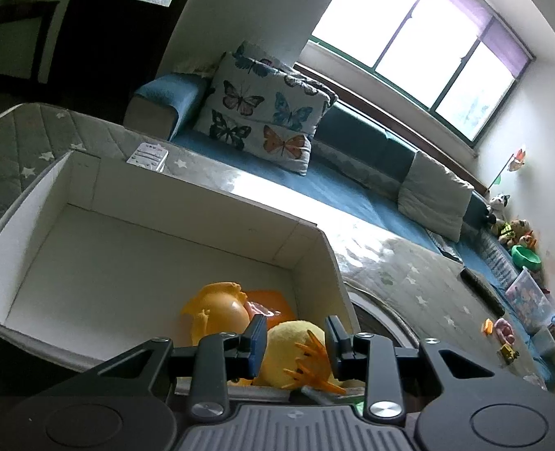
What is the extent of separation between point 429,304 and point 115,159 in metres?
0.512

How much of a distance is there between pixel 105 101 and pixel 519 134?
3515 mm

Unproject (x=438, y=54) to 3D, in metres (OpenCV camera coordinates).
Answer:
(1.465, -1.641, 2.249)

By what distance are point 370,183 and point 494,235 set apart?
1.239 metres

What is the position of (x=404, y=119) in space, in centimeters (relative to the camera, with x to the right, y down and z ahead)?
(111.4, -96.7, 246.0)

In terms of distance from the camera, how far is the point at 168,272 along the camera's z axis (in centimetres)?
28.3

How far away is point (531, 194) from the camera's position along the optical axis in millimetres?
1896

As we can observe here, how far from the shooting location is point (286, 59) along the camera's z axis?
1709 mm

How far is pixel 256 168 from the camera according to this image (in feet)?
4.577

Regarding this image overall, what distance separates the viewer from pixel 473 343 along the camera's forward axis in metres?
0.441

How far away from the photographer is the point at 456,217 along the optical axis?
1.981 m

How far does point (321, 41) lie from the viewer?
221.7cm

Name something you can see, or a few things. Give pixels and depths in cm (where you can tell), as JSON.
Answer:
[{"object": "blue sofa", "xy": [356, 189], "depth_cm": 180.7}, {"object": "butterfly cushion", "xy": [262, 111], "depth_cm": 148.6}, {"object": "orange plastic toy", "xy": [217, 309], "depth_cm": 21.3}, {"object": "grey star-patterned mat", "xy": [418, 284], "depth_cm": 51.3}, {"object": "white box", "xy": [90, 247], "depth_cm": 25.4}, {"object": "yellow plush duck", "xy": [291, 350]}]

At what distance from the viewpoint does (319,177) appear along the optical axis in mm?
1664

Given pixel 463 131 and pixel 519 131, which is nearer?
pixel 519 131

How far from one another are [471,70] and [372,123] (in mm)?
1630

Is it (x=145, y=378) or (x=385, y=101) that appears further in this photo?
(x=385, y=101)

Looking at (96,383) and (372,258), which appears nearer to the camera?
(96,383)
